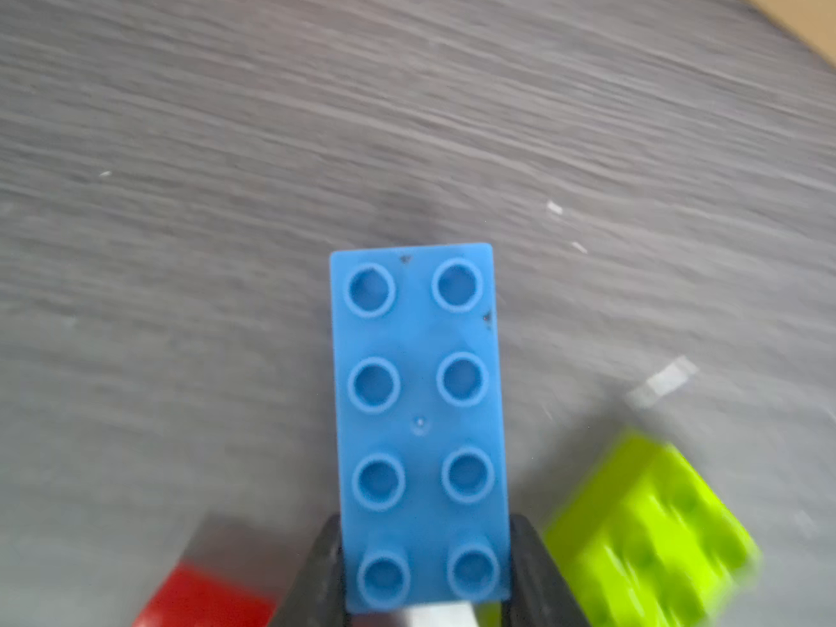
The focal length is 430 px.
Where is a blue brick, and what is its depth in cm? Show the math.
Pixel: (415, 318)
Endpoints: (337, 432), (502, 423)
Span in the image = √((502 − 337)² + (432 − 423)²) = 165 px
Physical span ≈ 2.9 cm
Distance = focal length × physical span / span in the image = 430 × 2.9 / 165 = 7.6 cm
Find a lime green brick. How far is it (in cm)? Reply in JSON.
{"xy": [654, 553], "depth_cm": 9.6}
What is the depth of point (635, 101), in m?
0.132
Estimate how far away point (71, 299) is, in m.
0.104
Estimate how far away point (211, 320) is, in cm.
10.8
